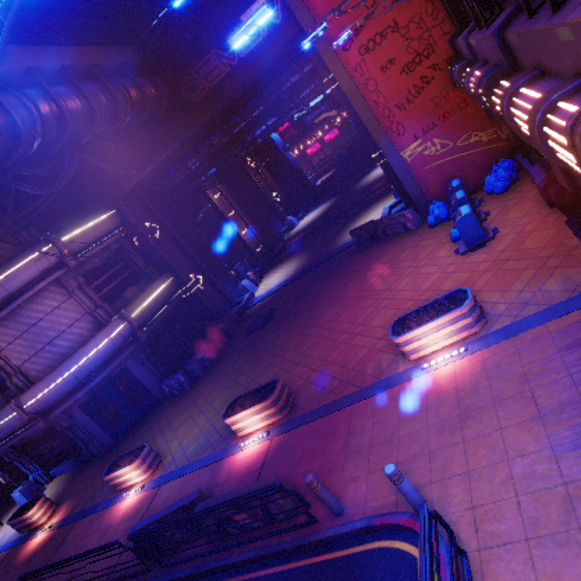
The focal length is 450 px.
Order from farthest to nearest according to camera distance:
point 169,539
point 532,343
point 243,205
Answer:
point 243,205, point 169,539, point 532,343

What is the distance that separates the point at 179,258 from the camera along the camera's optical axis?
1059 inches

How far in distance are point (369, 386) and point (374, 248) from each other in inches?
410

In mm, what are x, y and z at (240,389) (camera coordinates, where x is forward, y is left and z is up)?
(17289, 1909, -3854)

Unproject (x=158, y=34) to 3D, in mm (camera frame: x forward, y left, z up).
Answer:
(18860, 5385, 10508)

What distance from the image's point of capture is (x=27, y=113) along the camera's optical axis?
43.3 feet

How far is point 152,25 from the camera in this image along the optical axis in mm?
18638

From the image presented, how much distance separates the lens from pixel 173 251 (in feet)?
88.0

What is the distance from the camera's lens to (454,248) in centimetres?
1507

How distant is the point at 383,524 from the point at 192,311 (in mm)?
20751

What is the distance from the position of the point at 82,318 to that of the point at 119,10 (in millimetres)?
13801

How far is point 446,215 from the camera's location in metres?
17.4

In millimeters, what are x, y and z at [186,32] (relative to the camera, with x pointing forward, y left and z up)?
(19814, 4466, 11124)

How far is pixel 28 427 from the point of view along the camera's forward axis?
70.0 feet

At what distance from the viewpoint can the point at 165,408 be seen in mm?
21486

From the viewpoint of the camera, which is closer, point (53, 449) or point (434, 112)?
point (434, 112)

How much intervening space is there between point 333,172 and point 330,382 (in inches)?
1833

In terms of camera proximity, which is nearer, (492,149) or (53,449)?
(492,149)

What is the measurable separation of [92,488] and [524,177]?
2127 cm

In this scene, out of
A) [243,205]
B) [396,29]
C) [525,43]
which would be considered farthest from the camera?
[243,205]

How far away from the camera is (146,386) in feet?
73.7

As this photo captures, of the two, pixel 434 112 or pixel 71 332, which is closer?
pixel 434 112

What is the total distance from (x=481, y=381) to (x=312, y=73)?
65.4 feet
